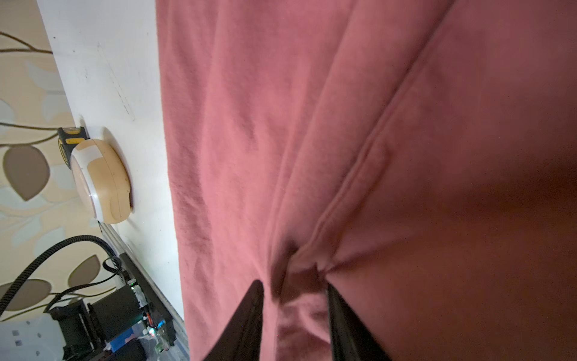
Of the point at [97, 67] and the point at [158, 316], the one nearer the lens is the point at [97, 67].
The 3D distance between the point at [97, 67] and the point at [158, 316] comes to 13.4 in.
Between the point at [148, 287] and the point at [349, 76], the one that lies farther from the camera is the point at [148, 287].
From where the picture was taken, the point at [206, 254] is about 6.0 in away.
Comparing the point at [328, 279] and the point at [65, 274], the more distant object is the point at [65, 274].
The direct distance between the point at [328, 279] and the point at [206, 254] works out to 4.0 in.
